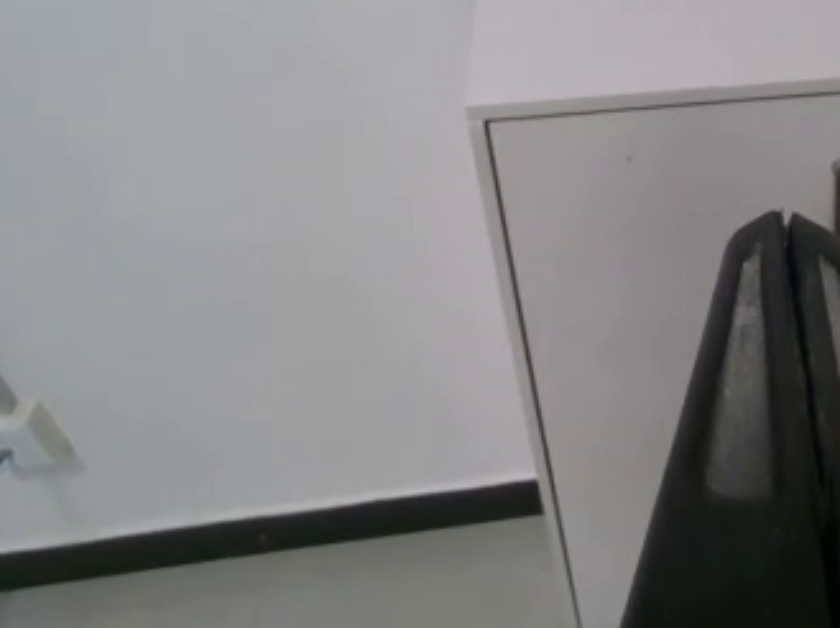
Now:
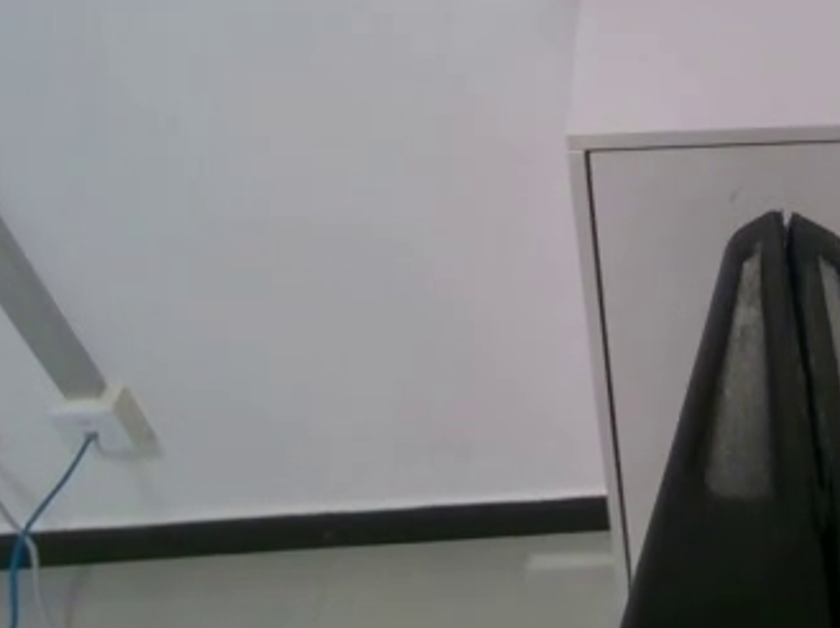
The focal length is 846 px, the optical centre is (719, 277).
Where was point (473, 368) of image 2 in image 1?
[400, 359]
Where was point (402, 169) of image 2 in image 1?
[315, 162]
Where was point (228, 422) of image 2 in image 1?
[151, 430]
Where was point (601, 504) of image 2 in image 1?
[531, 488]
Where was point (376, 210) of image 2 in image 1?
[291, 205]
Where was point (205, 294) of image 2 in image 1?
[119, 299]
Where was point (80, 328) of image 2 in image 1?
out of view
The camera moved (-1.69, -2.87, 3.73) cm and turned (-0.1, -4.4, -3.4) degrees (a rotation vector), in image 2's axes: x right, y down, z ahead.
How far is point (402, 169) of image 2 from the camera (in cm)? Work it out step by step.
Same point in image 1: (315, 162)
Lens distortion: small
With the camera's turn undone = (315, 162) rotated by (0.1, 4.4, 3.4) degrees = (399, 143)
Disparity in y = 143 - 169 = -26 px
Pixels from centre = 143 - 277 = -134 px
Depth = (focal length * move down - pixels from centre * move ahead) / disparity = (846 * (-2.87) - (-134) * 3.73) / (-26) = (-2428.02 - (-499.82)) / (-26) = -1928.2 / (-26) = 74.2 cm
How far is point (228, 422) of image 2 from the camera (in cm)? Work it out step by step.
Same point in image 1: (151, 430)
Lens distortion: small
With the camera's turn undone = (151, 430) rotated by (0.1, 4.4, 3.4) degrees = (233, 391)
Disparity in y = 391 - 422 = -31 px
Pixels from centre = 391 - 277 = 114 px
Depth = (focal length * move down - pixels from centre * move ahead) / disparity = (846 * (-2.87) - 114 * 3.73) / (-31) = (-2428.02 - 425.22) / (-31) = -2853.24 / (-31) = 92.0 cm
